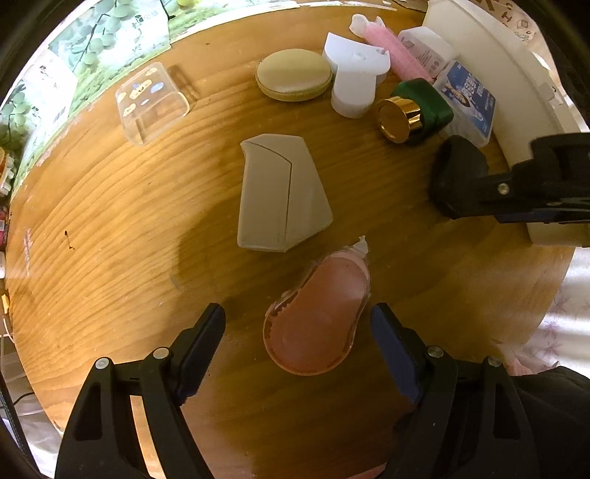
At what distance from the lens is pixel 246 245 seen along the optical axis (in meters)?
0.102

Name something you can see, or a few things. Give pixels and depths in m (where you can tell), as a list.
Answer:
- round beige puff [292,75]: 0.120 m
- clear acrylic stand [151,103]
- smooth white plastic holder [356,79]: 0.120 m
- matte grey case [280,192]: 0.104 m
- green bottle [423,101]: 0.099 m
- pink correction-tape dispenser [316,313]: 0.108 m

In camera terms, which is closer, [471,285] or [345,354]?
[345,354]

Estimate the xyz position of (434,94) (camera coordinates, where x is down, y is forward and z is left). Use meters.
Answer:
(-0.097, 0.100, -0.089)

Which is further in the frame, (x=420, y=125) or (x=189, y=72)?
(x=189, y=72)

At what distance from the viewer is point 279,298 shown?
0.114 meters

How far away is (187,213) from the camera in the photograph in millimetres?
126

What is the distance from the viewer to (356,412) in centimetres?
12.0

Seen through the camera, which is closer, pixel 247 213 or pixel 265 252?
pixel 247 213

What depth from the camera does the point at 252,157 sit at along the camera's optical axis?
0.341 feet

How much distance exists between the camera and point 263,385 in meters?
0.120

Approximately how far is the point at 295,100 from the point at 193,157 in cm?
7.7

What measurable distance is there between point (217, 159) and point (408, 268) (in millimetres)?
138

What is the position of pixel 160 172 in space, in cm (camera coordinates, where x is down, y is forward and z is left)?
(-5.0, 12.7, 9.1)

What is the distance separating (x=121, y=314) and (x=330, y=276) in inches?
5.60

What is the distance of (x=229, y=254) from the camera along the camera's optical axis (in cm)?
12.5

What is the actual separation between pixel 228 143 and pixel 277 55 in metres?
0.080

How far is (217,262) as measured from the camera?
125 millimetres
